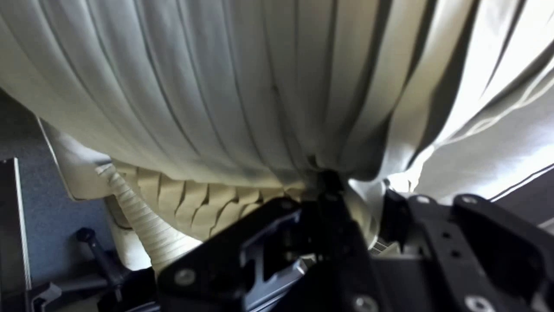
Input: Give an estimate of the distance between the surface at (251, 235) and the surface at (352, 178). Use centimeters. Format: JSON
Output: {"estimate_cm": 5.4}
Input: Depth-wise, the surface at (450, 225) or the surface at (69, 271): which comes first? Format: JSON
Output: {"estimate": "surface at (450, 225)"}
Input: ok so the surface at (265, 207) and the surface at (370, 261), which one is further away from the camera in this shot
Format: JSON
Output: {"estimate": "surface at (265, 207)"}
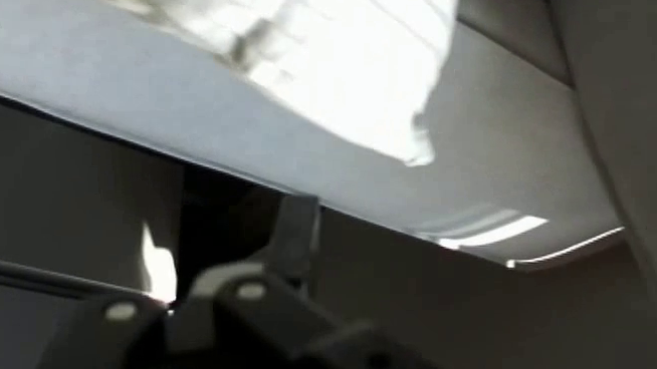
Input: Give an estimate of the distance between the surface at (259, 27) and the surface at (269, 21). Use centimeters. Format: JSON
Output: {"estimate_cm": 0.4}
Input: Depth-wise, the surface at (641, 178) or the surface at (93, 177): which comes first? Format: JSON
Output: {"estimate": "surface at (641, 178)"}
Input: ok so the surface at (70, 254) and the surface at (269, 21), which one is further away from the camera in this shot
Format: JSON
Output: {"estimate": "surface at (70, 254)"}
